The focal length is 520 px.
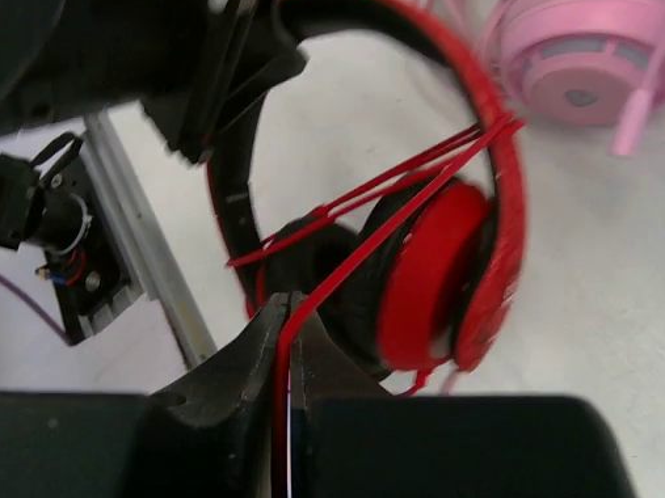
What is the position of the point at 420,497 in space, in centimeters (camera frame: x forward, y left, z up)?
(2.9, -0.5, -1.4)

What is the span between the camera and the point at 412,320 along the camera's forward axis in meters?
0.20

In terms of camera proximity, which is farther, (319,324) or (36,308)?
(36,308)

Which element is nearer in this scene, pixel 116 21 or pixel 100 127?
pixel 116 21

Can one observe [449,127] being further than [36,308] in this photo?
No

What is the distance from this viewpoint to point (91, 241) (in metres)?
0.53

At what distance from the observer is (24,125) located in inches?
6.45

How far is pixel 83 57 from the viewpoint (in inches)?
6.26

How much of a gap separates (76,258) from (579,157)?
0.47 m

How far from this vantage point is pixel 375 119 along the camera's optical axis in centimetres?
41.8

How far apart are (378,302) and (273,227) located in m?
0.25

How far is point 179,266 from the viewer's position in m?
0.48

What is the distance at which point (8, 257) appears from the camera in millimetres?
602

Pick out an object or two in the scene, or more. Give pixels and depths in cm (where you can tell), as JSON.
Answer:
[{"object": "red ear cups", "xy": [437, 258], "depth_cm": 19.6}, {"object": "thin red cable", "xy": [354, 258]}]

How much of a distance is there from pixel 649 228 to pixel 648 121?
70 millimetres

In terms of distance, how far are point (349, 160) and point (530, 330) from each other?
19.0 cm

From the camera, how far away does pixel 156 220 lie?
505 mm

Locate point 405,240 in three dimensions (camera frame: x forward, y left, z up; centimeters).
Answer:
(19.5, -2.7, 0.3)
